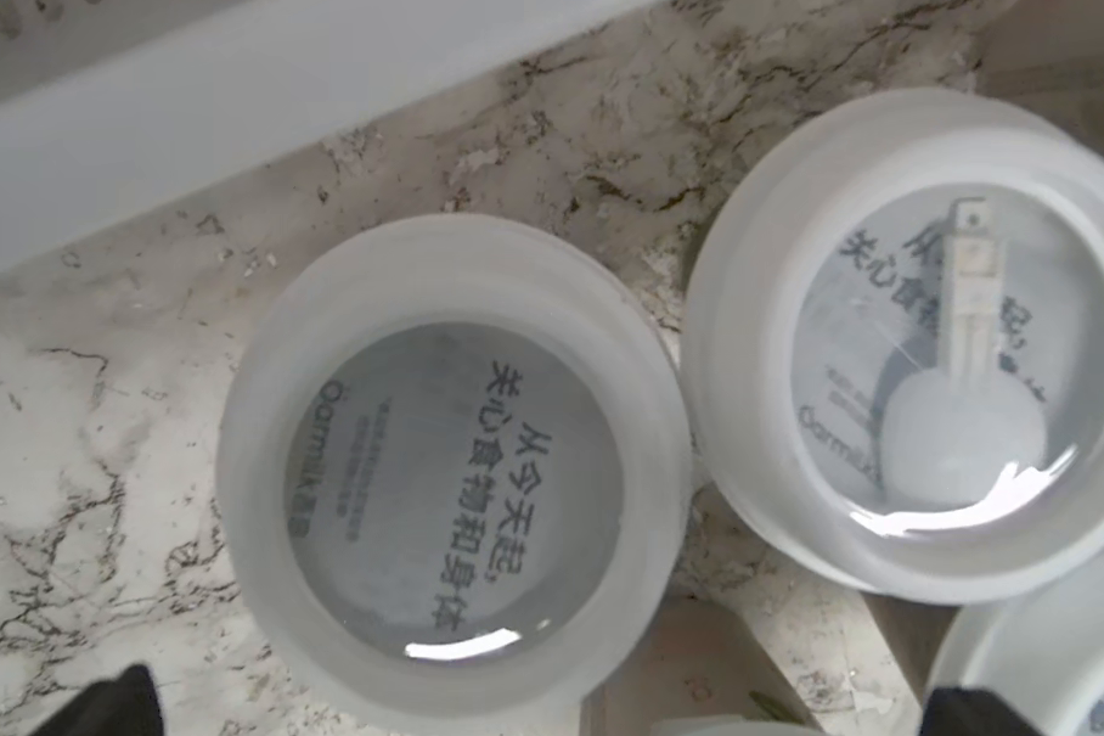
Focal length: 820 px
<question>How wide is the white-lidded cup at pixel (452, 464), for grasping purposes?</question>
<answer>Close to 6.4 centimeters.</answer>
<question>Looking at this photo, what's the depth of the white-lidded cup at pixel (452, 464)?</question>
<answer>Looks like 11.3 centimeters.</answer>
